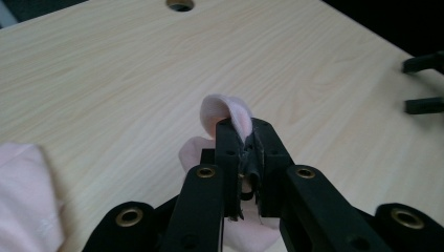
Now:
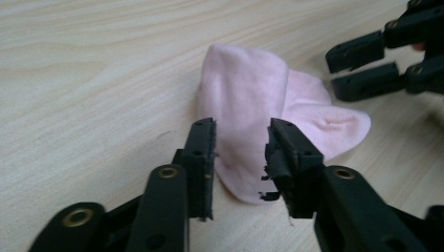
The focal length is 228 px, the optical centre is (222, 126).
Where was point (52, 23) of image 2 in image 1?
hidden
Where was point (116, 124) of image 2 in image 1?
out of view
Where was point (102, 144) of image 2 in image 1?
out of view
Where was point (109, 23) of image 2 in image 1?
hidden
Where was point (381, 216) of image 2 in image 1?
on the gripper
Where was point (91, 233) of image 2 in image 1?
on the gripper
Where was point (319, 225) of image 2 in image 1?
on the gripper
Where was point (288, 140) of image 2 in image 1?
on the gripper
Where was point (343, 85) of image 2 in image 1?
moved
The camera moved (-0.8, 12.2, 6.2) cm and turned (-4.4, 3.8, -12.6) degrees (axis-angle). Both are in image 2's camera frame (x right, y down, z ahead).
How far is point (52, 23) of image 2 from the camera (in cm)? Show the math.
In image 1: hidden, so can't triangulate
Depth ≈ 14.5 cm
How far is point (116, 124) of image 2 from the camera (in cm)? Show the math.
In image 1: out of view, so can't triangulate
Depth ≈ 13.2 cm
